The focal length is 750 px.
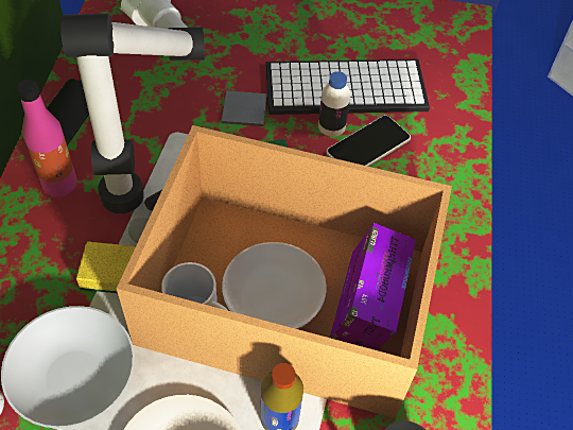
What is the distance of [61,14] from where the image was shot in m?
1.827

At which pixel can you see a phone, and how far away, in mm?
[370,142], 1359 mm

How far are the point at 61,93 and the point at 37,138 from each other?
0.270m

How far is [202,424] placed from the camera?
1047 millimetres

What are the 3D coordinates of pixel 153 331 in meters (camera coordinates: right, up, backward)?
(-0.189, -0.166, -1.060)

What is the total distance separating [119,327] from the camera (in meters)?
1.090

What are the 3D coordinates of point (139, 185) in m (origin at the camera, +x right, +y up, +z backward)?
(-0.245, 0.050, -1.250)

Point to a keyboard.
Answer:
[364, 84]

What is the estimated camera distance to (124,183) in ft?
3.997

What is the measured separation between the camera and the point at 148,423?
3.407ft

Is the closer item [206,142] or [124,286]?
[124,286]

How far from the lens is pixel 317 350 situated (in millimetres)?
966

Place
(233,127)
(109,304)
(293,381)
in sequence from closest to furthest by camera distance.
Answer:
(293,381) < (109,304) < (233,127)

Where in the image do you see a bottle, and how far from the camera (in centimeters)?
[46,142], 116.5 centimeters

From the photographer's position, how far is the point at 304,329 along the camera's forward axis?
1.143 metres

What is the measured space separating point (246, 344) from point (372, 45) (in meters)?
0.764

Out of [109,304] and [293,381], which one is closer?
[293,381]

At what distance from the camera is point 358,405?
106.9cm

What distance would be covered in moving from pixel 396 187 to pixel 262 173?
0.693ft

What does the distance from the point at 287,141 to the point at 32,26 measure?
70.9 centimetres
